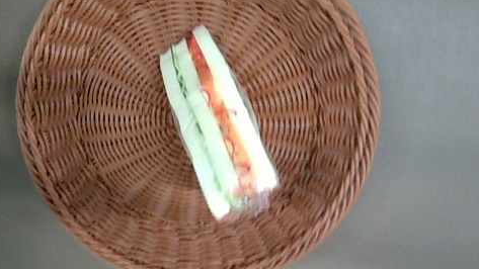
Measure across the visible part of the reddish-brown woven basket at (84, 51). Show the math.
Real size ~ 28.8 cm
Edge pixels: (16, 108), (379, 108)
Size in pixels = 379 - 16 = 363 px
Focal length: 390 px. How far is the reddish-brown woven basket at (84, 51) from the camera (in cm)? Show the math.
Depth = focal length * real size / size in pixels = 390 * 28.8 / 363 = 30.9 cm
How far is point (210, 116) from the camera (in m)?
0.278
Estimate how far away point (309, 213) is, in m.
0.346
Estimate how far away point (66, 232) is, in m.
0.415
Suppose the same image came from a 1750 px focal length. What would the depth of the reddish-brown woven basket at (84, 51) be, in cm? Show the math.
Depth = focal length * real size / size in pixels = 1750 * 28.8 / 363 = 138.8 cm
